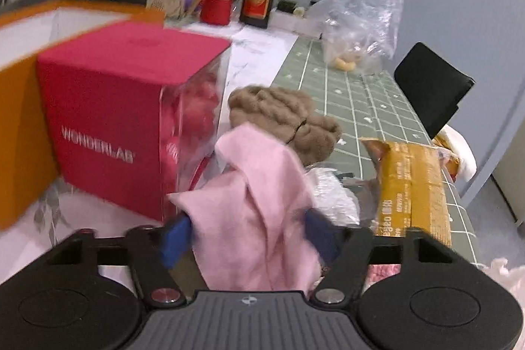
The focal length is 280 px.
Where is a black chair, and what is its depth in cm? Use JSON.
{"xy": [431, 85], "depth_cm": 58.3}
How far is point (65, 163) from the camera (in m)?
0.199
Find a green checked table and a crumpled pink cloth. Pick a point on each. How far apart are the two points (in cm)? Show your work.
Green checked table: pixel (360, 100), depth ≈ 50.6 cm
Crumpled pink cloth: pixel (255, 190), depth ≈ 14.8 cm
Offset across the image ≈ 24.1 cm
Depth offset = 50.6 − 14.8 = 35.8 cm
Distance = √(offset across the image² + depth offset²) = √(24.1² + 35.8²) = 43.2 cm
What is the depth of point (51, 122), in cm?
17.6
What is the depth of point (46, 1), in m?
0.440
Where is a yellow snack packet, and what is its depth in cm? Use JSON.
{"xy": [412, 194], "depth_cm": 18.2}
